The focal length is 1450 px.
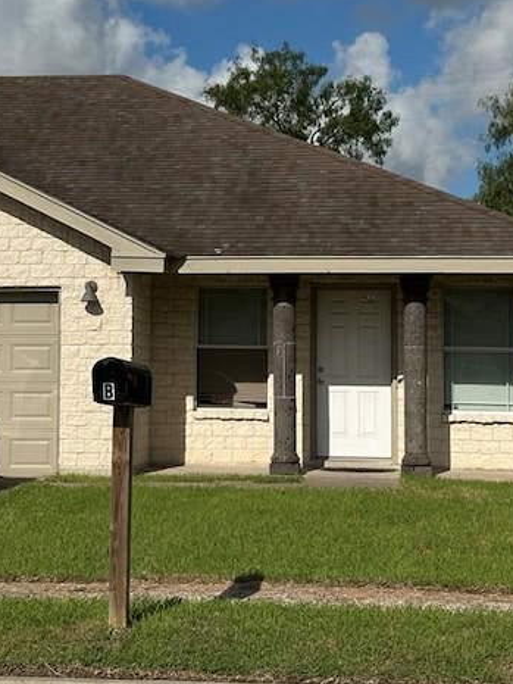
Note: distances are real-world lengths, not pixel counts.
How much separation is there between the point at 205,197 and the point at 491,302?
12.9 feet

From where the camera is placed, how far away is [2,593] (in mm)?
8994

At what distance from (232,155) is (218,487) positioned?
21.5ft

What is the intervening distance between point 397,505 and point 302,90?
1531 inches

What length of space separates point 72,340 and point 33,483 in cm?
206

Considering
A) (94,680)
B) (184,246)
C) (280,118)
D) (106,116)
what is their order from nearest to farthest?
(94,680) < (184,246) < (106,116) < (280,118)

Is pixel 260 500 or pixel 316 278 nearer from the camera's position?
pixel 260 500

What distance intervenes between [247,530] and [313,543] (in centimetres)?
85

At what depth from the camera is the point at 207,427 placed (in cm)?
1836

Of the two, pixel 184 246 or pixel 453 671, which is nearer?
pixel 453 671

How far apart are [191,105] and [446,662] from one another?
615 inches

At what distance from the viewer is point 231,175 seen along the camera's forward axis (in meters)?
19.6

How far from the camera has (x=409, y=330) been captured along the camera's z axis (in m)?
17.3

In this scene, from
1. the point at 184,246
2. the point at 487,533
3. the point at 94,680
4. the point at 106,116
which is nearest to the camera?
the point at 94,680

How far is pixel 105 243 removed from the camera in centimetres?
1660

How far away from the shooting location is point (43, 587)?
9.27 meters

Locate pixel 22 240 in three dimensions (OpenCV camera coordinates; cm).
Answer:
(-276, -119, 1702)

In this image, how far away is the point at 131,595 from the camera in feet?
29.4

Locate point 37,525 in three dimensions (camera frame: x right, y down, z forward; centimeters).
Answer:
(-178, 149, 1185)

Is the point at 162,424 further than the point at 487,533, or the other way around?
the point at 162,424

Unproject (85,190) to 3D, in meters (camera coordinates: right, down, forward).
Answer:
(-2.28, -2.02, 19.25)

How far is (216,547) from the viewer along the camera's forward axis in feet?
34.8

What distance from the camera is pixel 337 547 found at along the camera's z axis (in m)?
10.7
